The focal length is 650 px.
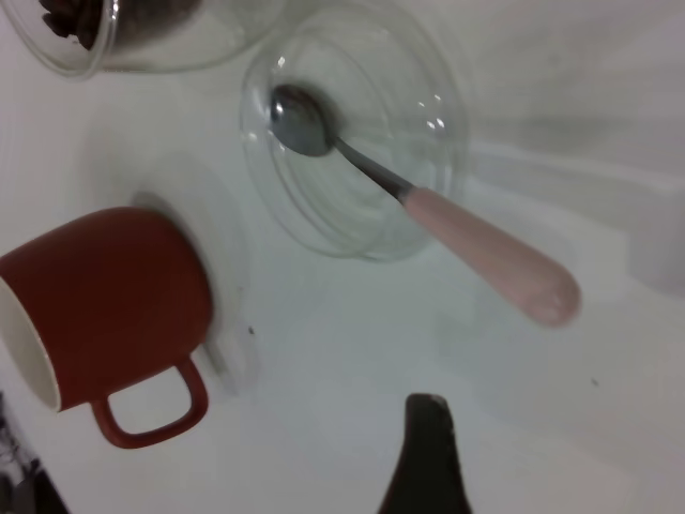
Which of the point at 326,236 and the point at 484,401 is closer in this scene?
the point at 484,401

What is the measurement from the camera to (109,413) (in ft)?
1.083

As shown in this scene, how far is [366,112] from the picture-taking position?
0.223m

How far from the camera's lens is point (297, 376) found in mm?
320

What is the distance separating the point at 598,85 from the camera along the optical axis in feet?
0.550

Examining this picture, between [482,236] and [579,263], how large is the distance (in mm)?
47

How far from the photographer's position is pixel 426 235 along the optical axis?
0.226 m

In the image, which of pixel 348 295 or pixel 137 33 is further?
pixel 348 295

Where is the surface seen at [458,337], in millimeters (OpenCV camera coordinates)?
(44, 27, 235)

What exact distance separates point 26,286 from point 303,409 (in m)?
0.141

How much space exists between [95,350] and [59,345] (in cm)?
1.7

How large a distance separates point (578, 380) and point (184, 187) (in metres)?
0.208

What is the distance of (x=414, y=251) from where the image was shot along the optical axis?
0.763 ft

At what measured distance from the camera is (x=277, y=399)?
343 millimetres

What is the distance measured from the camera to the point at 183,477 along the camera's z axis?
490 mm

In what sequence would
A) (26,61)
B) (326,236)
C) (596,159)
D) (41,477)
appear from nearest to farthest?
(596,159), (326,236), (26,61), (41,477)

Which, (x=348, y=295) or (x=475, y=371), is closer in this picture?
(x=475, y=371)

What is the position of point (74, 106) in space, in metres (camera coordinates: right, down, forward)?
(-0.152, -0.091, 0.381)

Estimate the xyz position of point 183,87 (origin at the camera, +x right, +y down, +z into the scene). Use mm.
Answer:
(-69, -79, 295)

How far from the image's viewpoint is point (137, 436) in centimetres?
33.3

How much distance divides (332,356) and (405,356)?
0.044 m

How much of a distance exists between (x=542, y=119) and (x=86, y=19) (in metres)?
0.134

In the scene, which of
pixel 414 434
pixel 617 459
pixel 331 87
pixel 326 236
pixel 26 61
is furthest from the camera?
pixel 26 61
